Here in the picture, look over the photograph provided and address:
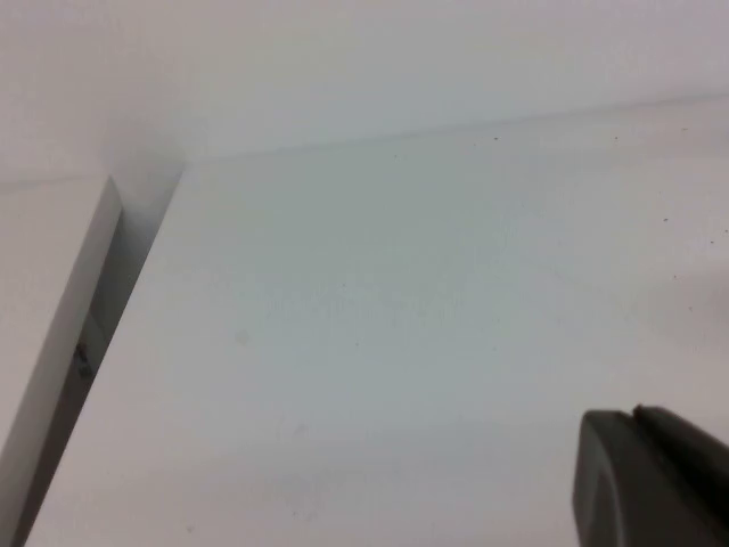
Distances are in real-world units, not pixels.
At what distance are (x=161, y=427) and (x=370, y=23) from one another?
0.330 meters

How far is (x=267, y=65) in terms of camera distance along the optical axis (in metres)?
0.529

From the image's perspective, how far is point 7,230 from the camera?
52.5 cm

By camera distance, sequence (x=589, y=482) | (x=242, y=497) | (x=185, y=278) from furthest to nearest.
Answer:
(x=185, y=278) → (x=242, y=497) → (x=589, y=482)

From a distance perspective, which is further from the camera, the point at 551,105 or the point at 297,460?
the point at 551,105

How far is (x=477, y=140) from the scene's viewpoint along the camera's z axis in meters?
0.554

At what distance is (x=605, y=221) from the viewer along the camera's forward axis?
445 mm

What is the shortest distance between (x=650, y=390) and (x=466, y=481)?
101mm

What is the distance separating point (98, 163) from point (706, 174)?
0.463m

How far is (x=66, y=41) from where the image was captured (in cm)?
50.9

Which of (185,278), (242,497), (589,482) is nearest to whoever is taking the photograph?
(589,482)

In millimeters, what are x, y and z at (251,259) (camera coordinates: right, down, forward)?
(-76, -14, 457)

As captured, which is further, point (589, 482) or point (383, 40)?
point (383, 40)

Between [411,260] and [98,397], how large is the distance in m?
0.197

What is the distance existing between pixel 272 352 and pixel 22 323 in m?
0.169

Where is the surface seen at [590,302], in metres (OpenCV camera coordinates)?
(0.123, 0.012, 0.384)

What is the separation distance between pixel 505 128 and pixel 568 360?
0.270 m

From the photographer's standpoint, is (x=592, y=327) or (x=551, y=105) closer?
(x=592, y=327)

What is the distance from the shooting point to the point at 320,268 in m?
0.440

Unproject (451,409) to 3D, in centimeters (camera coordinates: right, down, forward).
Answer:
(4.1, 6.2, 33.4)

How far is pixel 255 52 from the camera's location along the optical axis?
0.523m

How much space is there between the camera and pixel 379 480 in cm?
30.5

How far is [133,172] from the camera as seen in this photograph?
1.901ft
